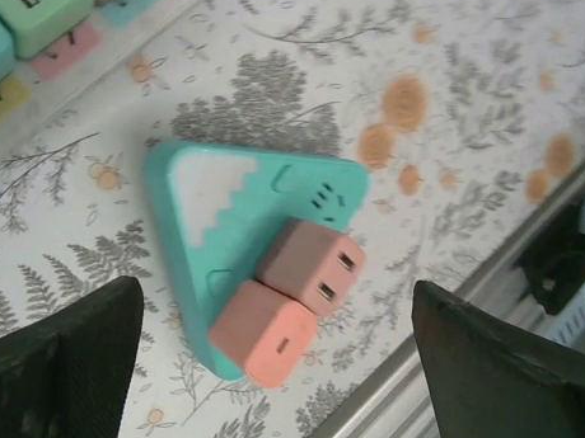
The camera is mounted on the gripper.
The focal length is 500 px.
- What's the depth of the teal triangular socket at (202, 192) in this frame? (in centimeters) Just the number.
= 24.4
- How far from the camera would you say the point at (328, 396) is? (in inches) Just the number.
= 13.6
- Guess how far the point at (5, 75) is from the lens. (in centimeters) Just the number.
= 20.1
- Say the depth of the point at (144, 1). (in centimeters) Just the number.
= 24.1
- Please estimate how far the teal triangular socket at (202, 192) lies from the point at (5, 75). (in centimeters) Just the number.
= 9.8
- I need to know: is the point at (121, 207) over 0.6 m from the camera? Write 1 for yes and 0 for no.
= 0
